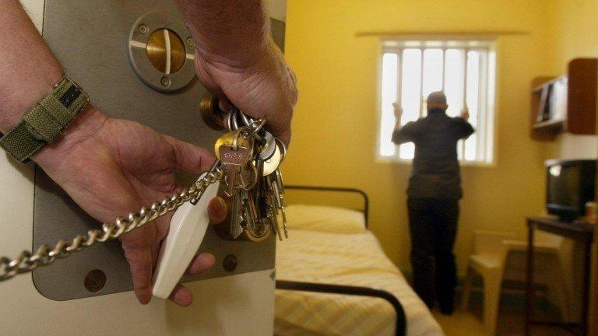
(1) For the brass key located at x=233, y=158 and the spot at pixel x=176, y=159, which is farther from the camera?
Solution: The spot at pixel x=176, y=159
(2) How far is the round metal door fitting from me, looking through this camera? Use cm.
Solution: 50.0 centimetres
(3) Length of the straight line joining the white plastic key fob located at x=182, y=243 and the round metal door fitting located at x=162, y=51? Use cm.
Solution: 21.9 centimetres
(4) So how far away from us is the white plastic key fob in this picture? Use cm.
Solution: 45.9 centimetres
